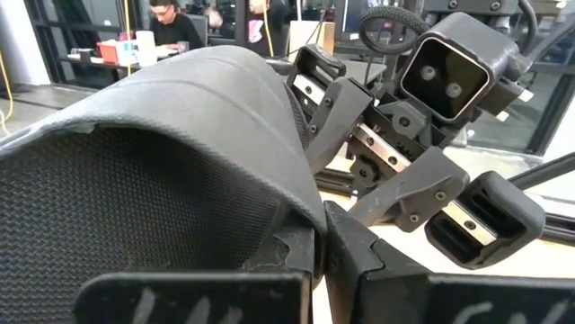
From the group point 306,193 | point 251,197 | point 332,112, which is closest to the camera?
point 306,193

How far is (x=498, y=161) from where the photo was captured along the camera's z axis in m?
2.975

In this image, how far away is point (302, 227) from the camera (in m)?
0.081

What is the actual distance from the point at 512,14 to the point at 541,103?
3.709 metres

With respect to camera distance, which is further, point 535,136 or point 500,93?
point 535,136

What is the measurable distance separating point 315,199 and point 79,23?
4941mm

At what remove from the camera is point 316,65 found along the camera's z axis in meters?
0.215

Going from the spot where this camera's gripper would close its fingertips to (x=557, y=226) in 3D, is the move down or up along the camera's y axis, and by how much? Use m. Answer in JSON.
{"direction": "down", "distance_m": 0.092}

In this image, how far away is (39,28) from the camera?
3948 millimetres

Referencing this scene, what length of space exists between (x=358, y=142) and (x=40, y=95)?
5011mm

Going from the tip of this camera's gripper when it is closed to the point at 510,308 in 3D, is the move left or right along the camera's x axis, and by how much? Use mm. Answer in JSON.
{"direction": "right", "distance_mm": 17}

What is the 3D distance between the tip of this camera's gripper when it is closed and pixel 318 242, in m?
0.025

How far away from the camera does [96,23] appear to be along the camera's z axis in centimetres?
367.7

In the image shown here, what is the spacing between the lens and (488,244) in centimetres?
17.5

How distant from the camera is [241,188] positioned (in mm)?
146

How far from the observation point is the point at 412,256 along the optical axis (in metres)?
0.460

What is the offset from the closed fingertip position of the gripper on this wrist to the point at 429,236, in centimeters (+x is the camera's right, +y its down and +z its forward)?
(8.5, 2.9, 8.6)

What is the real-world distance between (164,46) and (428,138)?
274.8 centimetres

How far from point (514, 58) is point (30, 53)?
551.1cm

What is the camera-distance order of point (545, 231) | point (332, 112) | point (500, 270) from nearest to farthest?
1. point (332, 112)
2. point (500, 270)
3. point (545, 231)

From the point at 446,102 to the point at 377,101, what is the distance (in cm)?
4.3

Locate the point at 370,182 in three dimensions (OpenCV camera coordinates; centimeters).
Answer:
(6.1, 1.3, 22.0)

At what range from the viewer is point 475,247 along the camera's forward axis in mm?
184

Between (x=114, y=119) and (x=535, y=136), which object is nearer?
(x=114, y=119)

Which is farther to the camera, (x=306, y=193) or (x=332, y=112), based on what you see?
(x=332, y=112)

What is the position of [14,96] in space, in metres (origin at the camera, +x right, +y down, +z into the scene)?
(-3.526, -0.873, 3.691)

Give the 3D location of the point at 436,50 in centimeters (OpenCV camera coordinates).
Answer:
(8.7, -6.8, 17.1)
